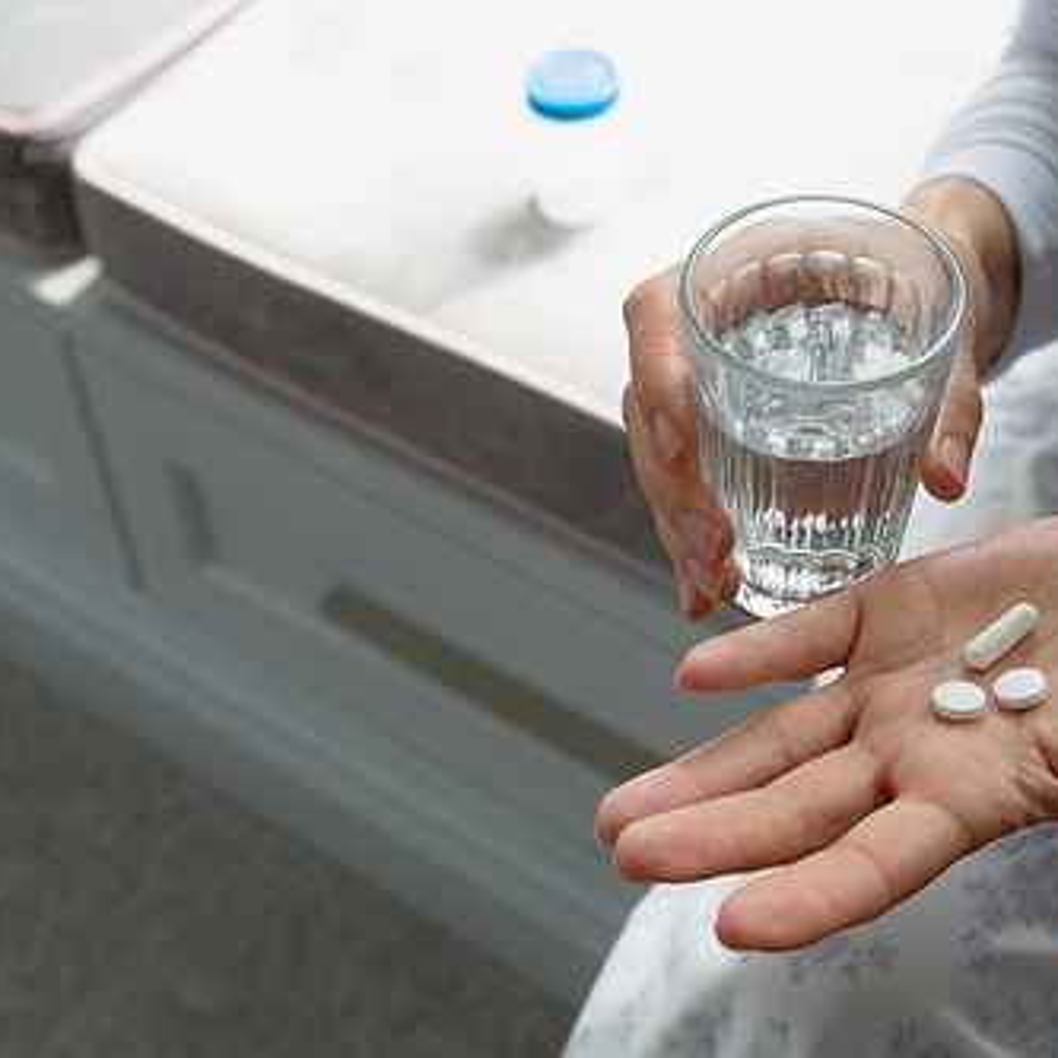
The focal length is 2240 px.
the white container located at [576, 138] tip-to-tip length ... 0.070 m
the blue plastic lid located at [573, 84] real width ... 0.036 m
sensor-to-blue plastic lid located at [573, 84] distance ... 0.878 m
distance camera to the white container located at [576, 138] ... 0.901 m
